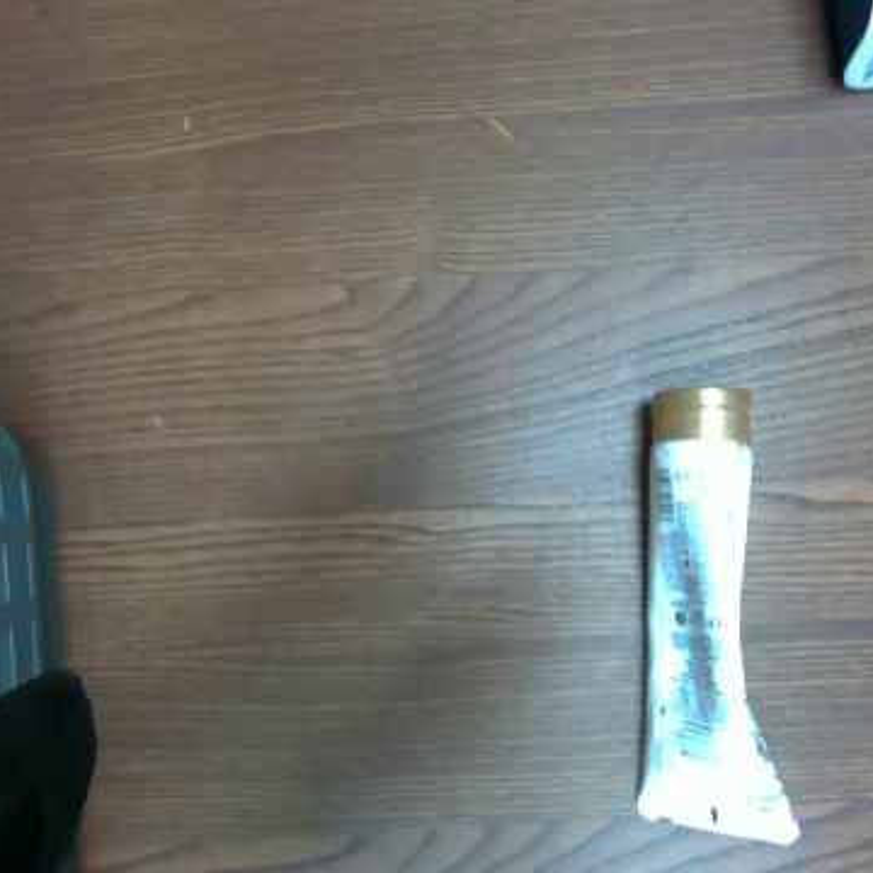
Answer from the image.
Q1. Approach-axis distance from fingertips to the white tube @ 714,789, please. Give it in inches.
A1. approximately 7.2 in

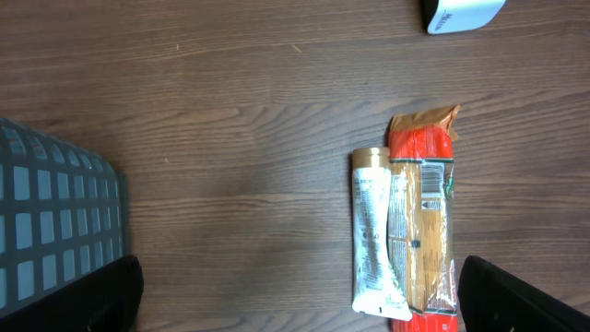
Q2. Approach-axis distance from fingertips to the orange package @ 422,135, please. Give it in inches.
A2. approximately 11.0 in

